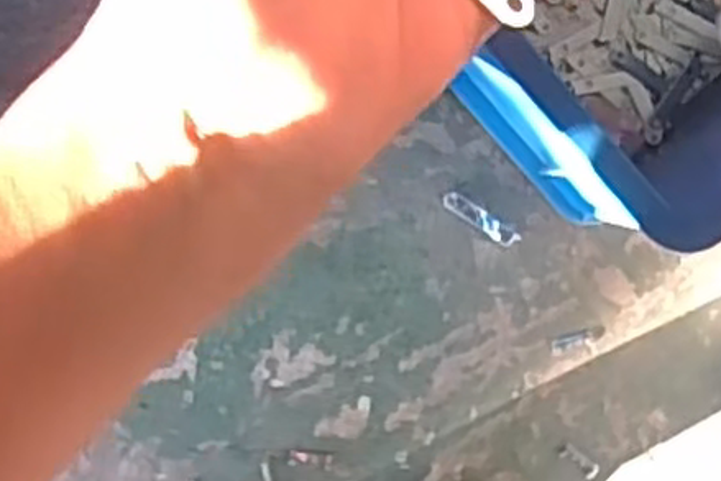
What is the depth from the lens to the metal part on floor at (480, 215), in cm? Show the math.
Edge pixels: (442, 194), (517, 242)
Real span parallel to the image plane ≈ 5.5 cm
Span in pixels = √((517 - 442)² + (242 - 194)²) = 89 px
Focal length ≈ 1100 px
Depth = focal length · real span / span in pixels = 1100 · 5.5 / 89 = 68.0 cm
